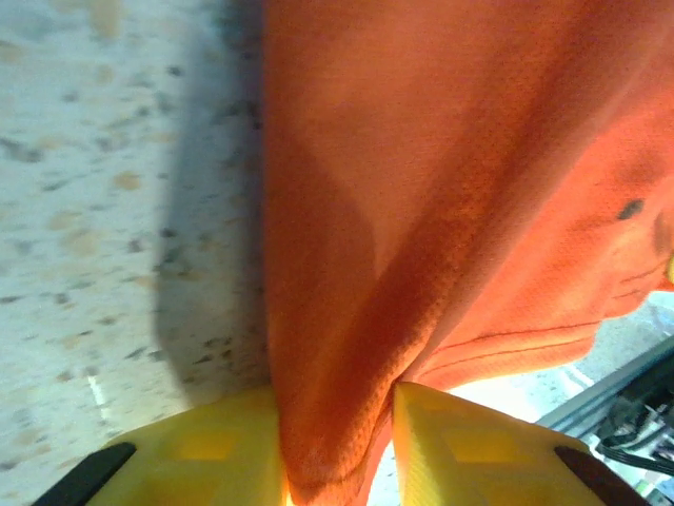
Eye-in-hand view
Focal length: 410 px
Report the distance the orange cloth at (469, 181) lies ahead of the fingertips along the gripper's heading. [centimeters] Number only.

1.0

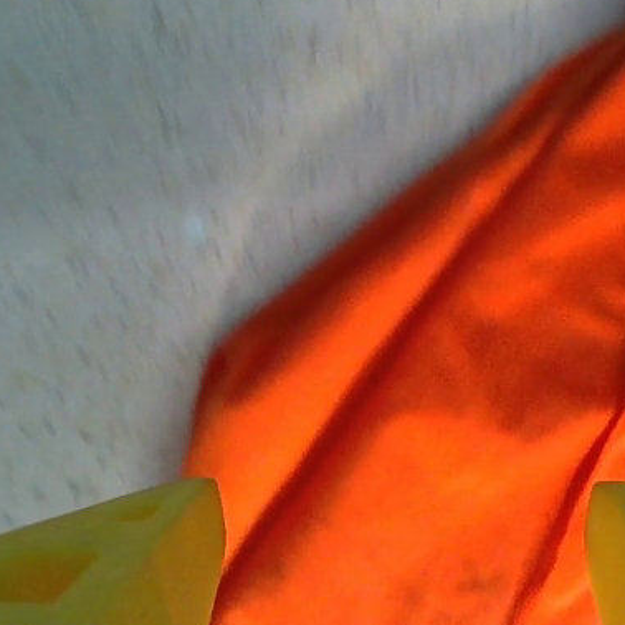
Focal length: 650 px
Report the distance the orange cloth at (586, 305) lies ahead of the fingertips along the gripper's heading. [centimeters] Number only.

15.6

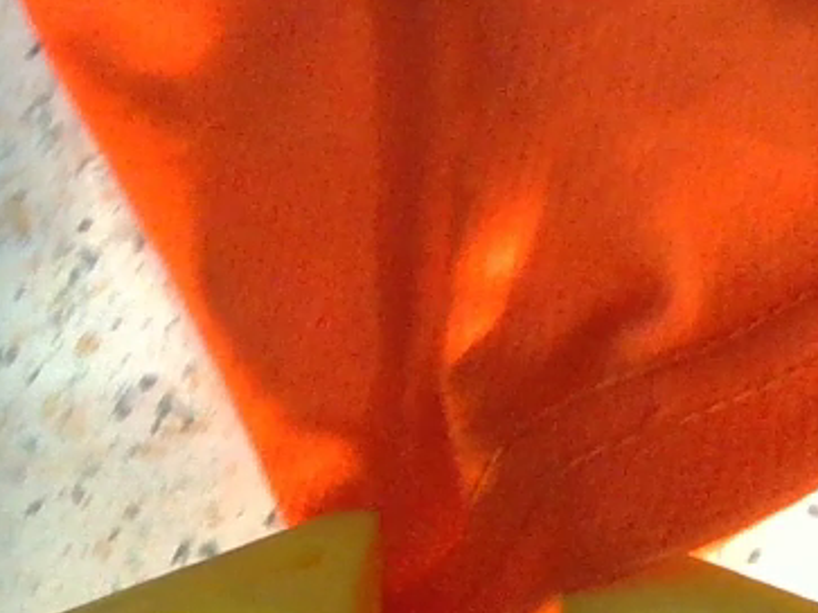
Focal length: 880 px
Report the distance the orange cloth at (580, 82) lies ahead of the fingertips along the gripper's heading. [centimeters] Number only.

4.1

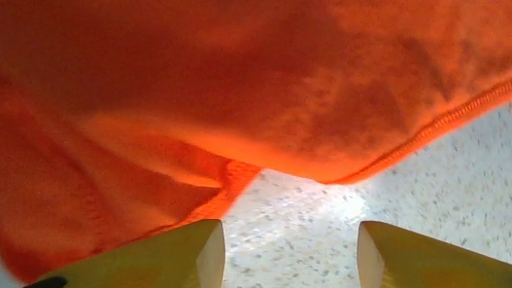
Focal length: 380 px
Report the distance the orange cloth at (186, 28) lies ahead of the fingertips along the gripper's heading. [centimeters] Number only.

10.3

